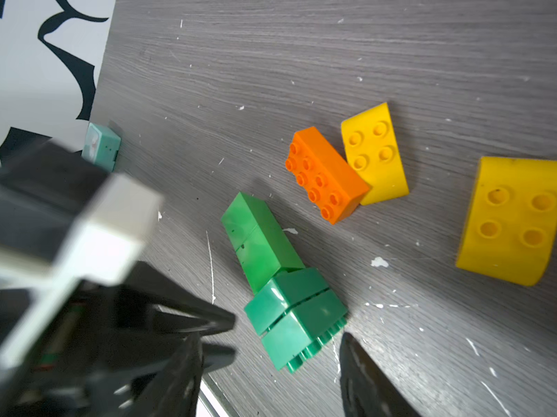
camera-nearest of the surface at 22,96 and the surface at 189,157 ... The surface at 189,157
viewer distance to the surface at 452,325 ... 145 mm
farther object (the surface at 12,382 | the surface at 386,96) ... The surface at 386,96
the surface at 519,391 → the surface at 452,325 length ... 38 mm
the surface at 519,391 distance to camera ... 128 mm
